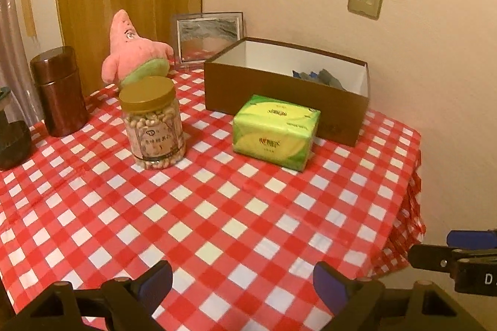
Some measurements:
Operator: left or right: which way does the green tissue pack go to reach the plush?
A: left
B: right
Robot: A
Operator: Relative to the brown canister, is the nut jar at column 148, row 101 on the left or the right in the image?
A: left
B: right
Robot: B
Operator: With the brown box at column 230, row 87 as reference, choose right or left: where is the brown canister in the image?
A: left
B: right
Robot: A
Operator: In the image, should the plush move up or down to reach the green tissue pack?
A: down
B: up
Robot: A
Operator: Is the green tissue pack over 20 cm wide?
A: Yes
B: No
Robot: B
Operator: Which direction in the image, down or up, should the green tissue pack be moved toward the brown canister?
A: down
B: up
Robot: B
